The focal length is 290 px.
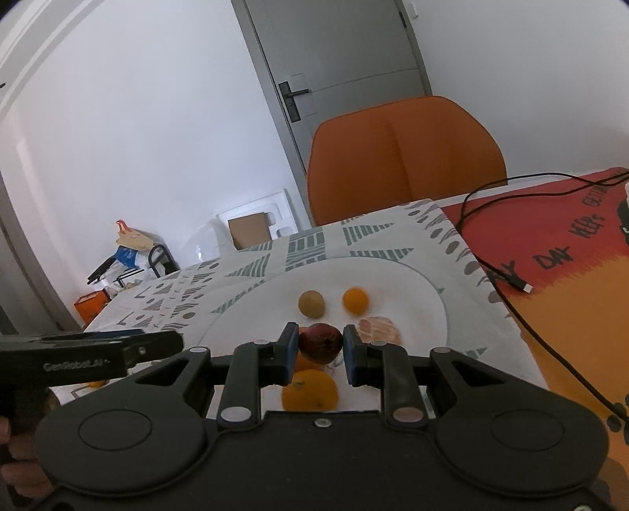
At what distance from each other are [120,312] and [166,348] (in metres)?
0.40

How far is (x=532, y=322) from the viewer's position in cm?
19.4

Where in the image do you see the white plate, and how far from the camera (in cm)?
[431, 311], 20.2 cm

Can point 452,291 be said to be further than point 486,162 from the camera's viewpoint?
No

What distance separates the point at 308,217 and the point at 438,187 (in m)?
1.15

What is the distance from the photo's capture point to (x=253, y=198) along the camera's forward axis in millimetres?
1700

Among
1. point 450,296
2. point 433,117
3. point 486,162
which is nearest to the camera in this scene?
point 450,296

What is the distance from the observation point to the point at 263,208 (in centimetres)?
170.3

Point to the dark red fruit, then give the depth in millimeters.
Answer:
[320, 343], 124 millimeters

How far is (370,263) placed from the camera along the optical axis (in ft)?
0.90

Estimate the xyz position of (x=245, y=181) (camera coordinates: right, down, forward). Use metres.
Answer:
(-0.459, -0.465, 1.650)

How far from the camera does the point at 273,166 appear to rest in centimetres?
161.1

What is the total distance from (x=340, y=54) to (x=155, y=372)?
65.96 inches

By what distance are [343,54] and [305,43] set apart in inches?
8.47

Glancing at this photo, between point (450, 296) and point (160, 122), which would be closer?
point (450, 296)

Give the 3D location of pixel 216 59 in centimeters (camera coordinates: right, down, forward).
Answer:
(-60.4, -113.7, 129.2)

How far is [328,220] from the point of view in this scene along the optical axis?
2.124ft

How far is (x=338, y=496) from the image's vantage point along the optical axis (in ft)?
0.12

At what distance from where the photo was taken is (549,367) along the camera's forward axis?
153mm
